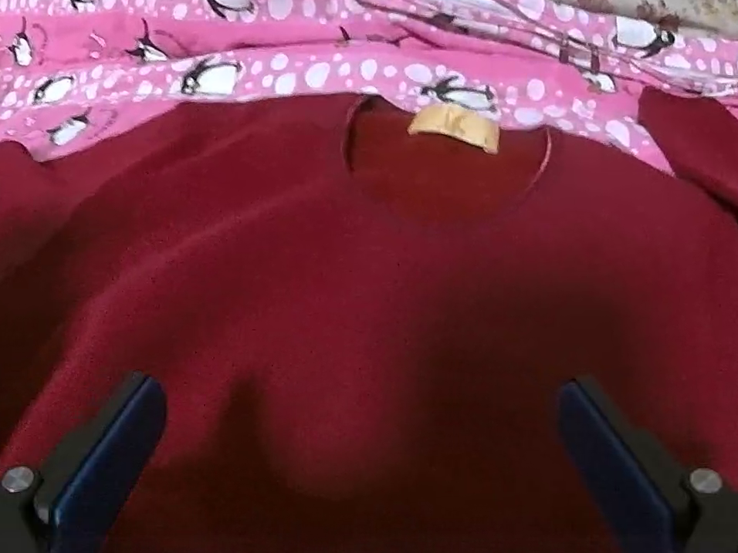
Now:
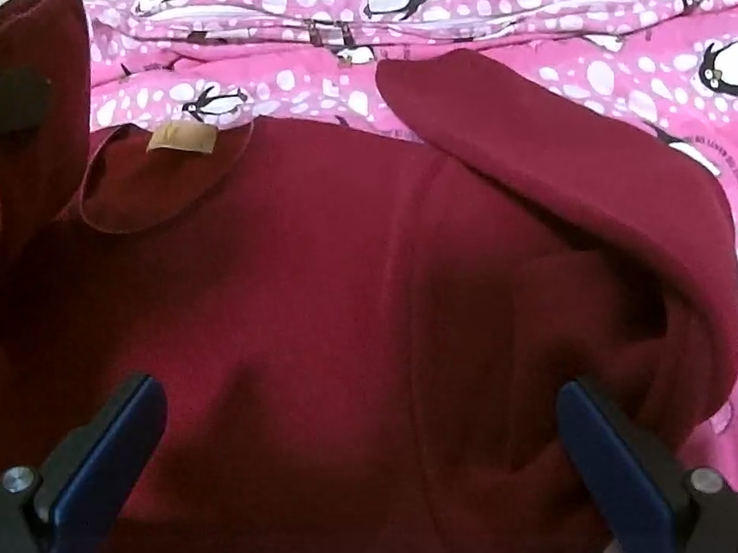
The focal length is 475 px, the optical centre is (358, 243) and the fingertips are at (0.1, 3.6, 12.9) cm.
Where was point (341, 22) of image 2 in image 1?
[592, 45]
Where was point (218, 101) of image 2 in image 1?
[461, 93]
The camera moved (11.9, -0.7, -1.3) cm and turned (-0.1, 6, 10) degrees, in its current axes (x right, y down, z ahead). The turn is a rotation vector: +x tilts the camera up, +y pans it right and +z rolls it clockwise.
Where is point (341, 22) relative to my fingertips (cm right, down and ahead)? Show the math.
Same point in image 1: (592, 45)
Lens distortion: too large to triangulate
Estimated depth ~ 31.1 cm
Right of the camera ~ -1.2 cm
Down from the camera ~ -15.7 cm
From the fingertips = (right, down, depth) - fingertips = (-1.2, -15.7, 31.1) - (0.1, 3.6, 12.9) = (-1.3, -19.3, 18.2) cm
Between the fingers? no
